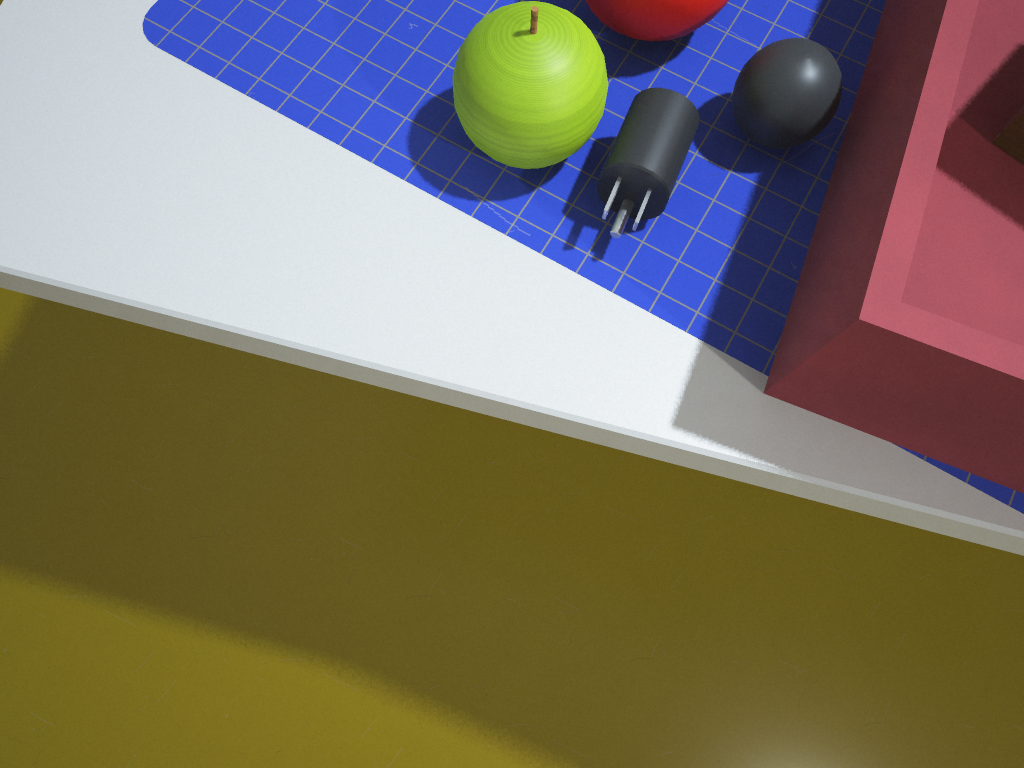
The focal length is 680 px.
distance to the spot at pixel (239,475) minus distance to the charger at (647,156) (mm) = 631
distant one of the spot at pixel (860,418), the spot at pixel (282,61) = spot at pixel (282,61)
depth at the spot at pixel (373,317) (mm) = 277
Distance (the spot at pixel (977,181), the charger at (647,156)) (mm) = 156
distance from the ball at (787,93) to the spot at pixel (463,89) (mm) = 127
Euclidean the spot at pixel (860,418)–the spot at pixel (282,61) (mm) = 291
the ball at (787,93) z-depth (mm) = 268
